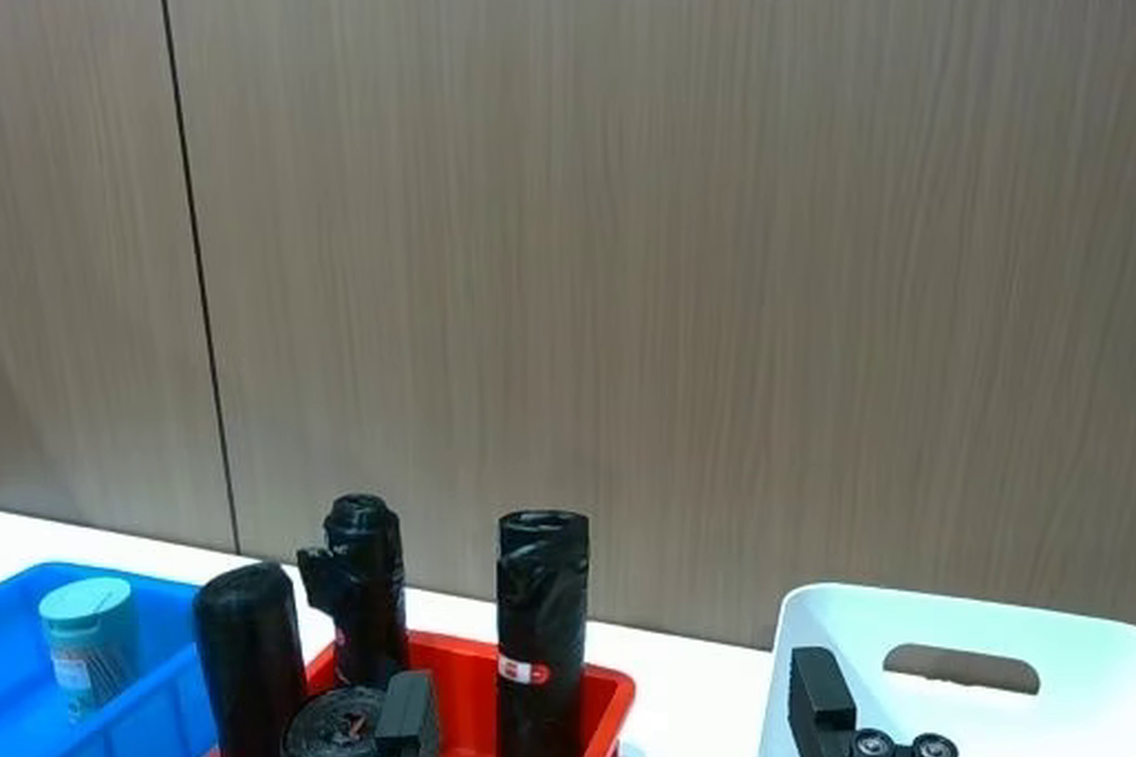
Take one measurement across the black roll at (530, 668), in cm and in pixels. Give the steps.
Real size ~ 4.1 cm
Edge pixels: (499, 668), (581, 668)
Size in the image = 581 - 499 = 82 px
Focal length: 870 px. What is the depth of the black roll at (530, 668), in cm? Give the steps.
Distance from the camera = focal length * real size / size in the image = 870 * 4.1 / 82 = 43.5 cm
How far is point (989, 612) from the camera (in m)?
0.445
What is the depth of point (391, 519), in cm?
45.3
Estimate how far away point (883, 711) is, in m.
0.474
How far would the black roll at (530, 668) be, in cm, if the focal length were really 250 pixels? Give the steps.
Distance from the camera = focal length * real size / size in the image = 250 * 4.1 / 82 = 12.5 cm
